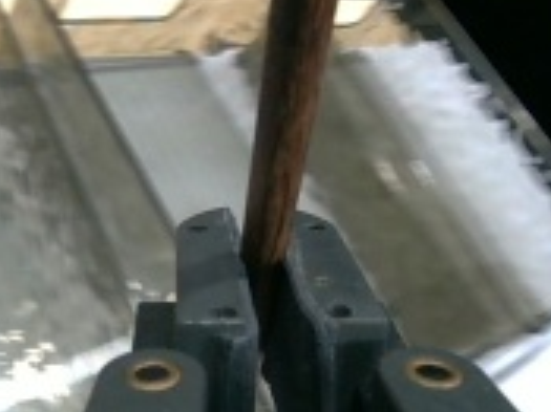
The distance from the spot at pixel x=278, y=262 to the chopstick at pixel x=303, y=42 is three centimetres.
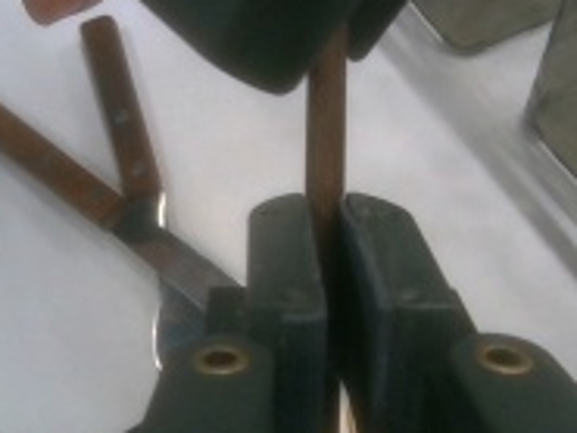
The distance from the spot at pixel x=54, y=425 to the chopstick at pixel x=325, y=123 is seventeen centimetres.
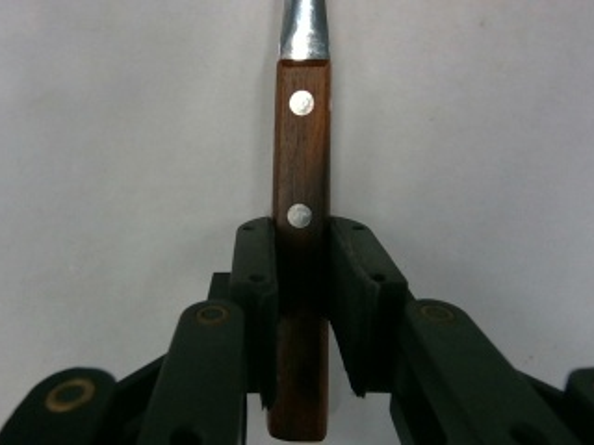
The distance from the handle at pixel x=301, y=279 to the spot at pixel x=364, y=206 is three centimetres.
